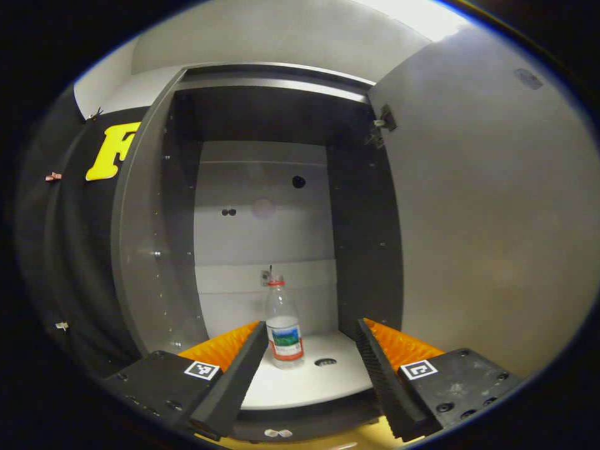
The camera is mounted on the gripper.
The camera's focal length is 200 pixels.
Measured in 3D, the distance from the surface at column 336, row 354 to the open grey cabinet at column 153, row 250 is 41 cm.
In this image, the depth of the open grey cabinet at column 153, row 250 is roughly 22 cm.
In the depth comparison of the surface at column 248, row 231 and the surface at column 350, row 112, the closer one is the surface at column 350, row 112.
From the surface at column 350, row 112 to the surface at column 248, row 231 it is 37 cm.
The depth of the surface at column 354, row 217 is 40 cm.
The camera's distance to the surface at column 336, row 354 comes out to 34 cm.
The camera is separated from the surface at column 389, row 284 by 28 cm.
